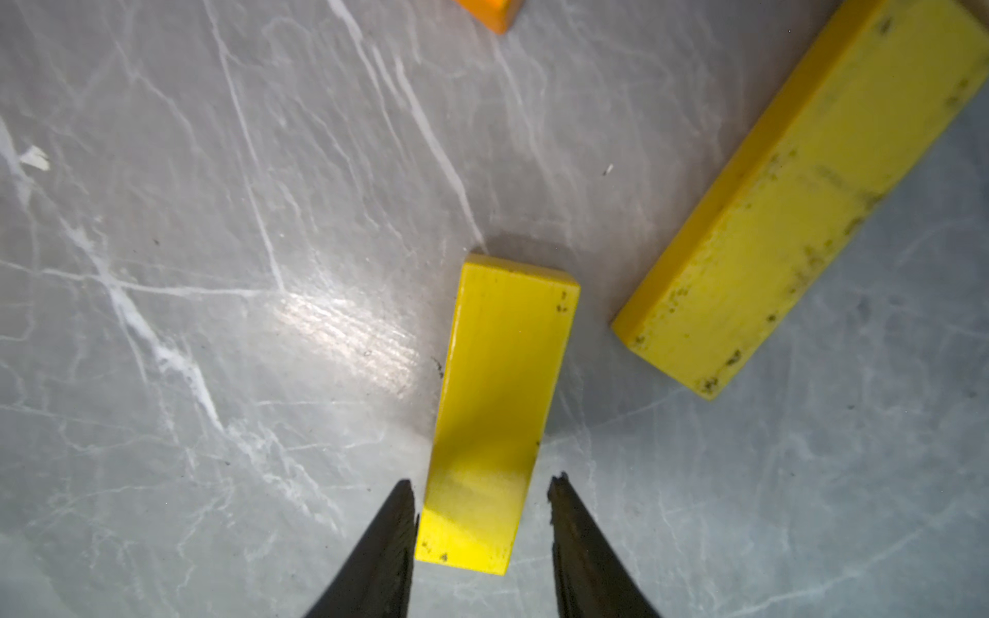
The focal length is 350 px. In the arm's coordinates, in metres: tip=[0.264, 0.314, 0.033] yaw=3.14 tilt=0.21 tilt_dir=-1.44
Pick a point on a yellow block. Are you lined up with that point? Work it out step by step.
Yellow block: pixel (502, 385)
Going straight down, the gripper lands at: (486, 486)
Error right in the image ≈ 0.004 m
Error up in the image ≈ 0.030 m
Image right, in the arm's axes = (cos(yaw), sin(yaw)) = (cos(3.14), sin(3.14)) = (-1.000, 0.002)
Image up, in the arm's axes = (-sin(yaw), cos(yaw)) = (-0.002, -1.000)
Move = error right · image right + error up · image up = 0.004 · (-1.000, 0.002) + 0.030 · (-0.002, -1.000) = (-0.004, -0.030) m
Target = tip + move = (0.264, 0.314) + (-0.004, -0.030) = (0.260, 0.284) m
Distance to move = √((-0.004)² + (-0.030)²) = 0.030 m
Lined up (within 0.02 m)? 0.030 ≥ 0.02, so no
